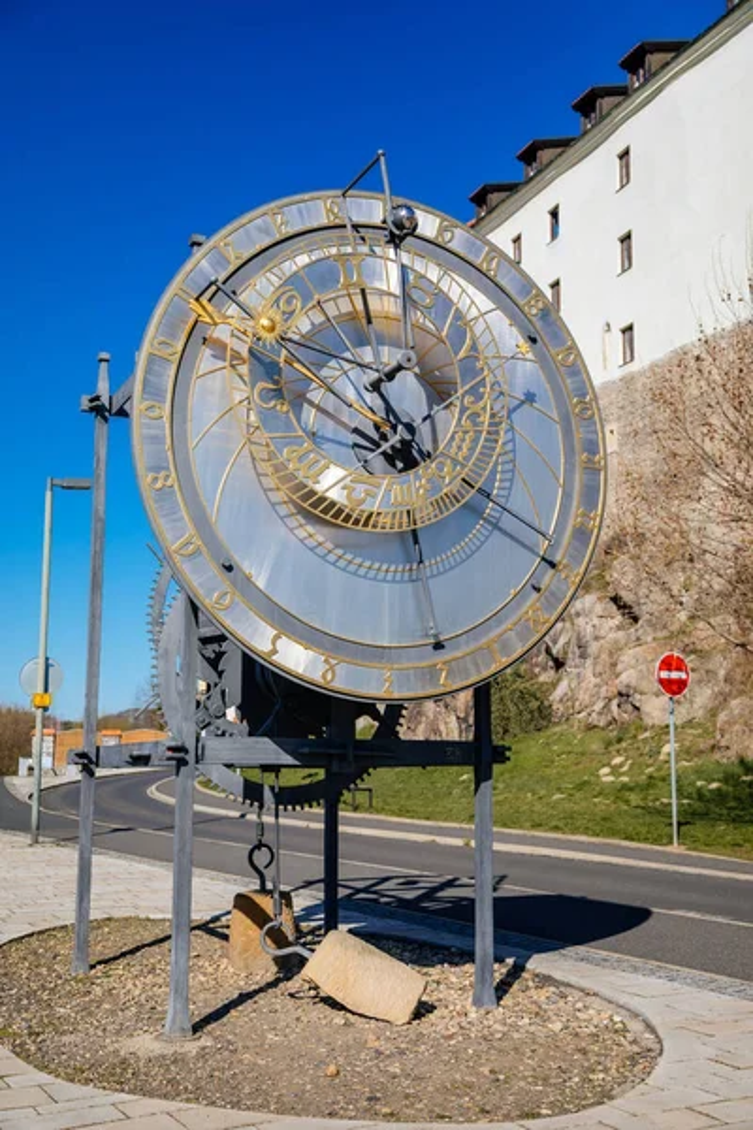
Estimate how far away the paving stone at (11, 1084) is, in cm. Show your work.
Endpoints: (0, 1082), (46, 1080)
True size ≈ 24.4 cm
Size in the image = sqrt((46 - 0)^2 + (1082 - 1080)^2) = 46 px
Focal length ≈ 1140 px
Depth = focal length * true size / size in the image = 1140 * 24.4 / 46 = 604.7 cm
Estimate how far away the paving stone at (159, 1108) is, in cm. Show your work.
Endpoints: (114, 1103), (192, 1114)
True size ≈ 38.3 cm
Size in the image = sqrt((192 - 114)^2 + (1114 - 1103)^2) = 79 px
Depth = focal length * true size / size in the image = 1140 * 38.3 / 79 = 552.7 cm
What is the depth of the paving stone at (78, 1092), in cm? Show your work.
Endpoints: (49, 1085), (108, 1098)
True size ≈ 30.8 cm
Size in the image = sqrt((108 - 49)^2 + (1098 - 1085)^2) = 60 px
Depth = focal length * true size / size in the image = 1140 * 30.8 / 60 = 585.2 cm
